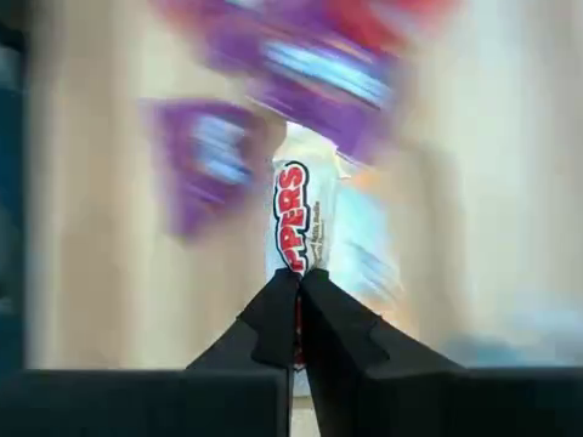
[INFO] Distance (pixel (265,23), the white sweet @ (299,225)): 0.171 metres
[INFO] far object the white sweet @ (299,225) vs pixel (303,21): Pixel (303,21)
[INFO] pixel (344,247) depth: 0.216 metres
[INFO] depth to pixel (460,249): 0.222 metres
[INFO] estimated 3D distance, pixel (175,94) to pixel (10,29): 0.094 metres
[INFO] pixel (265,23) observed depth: 0.233 metres
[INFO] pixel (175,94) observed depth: 0.225 metres
